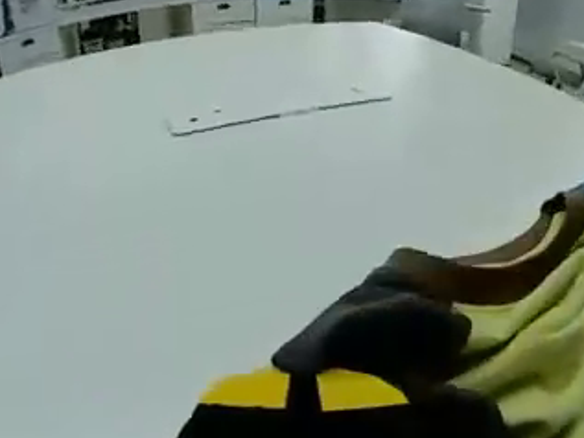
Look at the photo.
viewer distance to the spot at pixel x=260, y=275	9.4 inches
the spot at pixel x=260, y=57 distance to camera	26.0 inches
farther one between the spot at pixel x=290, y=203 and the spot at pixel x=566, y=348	The spot at pixel x=290, y=203
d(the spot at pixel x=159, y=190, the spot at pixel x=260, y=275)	5.2 inches
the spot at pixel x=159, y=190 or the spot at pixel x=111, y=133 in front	The spot at pixel x=159, y=190
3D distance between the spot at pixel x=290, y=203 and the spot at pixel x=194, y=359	5.9 inches
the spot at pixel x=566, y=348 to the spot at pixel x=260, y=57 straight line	25.7 inches
